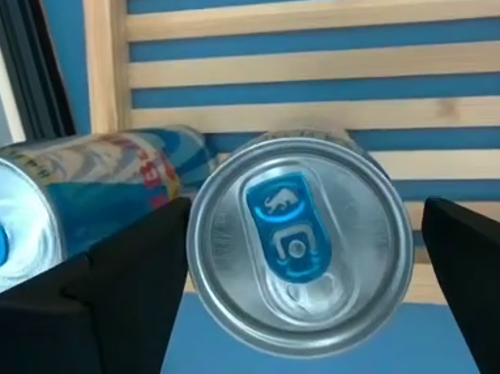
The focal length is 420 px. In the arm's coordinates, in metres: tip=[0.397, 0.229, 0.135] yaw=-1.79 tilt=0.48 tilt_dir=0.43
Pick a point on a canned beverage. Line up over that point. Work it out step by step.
Canned beverage: at (302, 245)
Spot straight below the gripper: (309, 217)
Offset right in the picture ≈ 0.001 m
Offset up in the picture ≈ -0.005 m
Picture right, in the arm's axes = (cos(yaw), sin(yaw)) = (cos(-1.79), sin(-1.79)) = (-0.217, -0.976)
Picture up, in the arm's axes = (-sin(yaw), cos(yaw)) = (0.976, -0.217)
Move = offset right × picture right + offset up × picture up = 0.001 × (-0.217, -0.976) + (-0.005) × (0.976, -0.217) = (-0.005, 0.000) m
Target = tip + move = (0.397, 0.229) + (-0.005, 0.000) = (0.392, 0.229) m
Length of the move = √((-0.005)² + 0.000²) = 0.005 m
Lined up to begin with (within 0.02 m)? 0.005 < 0.02, so yes
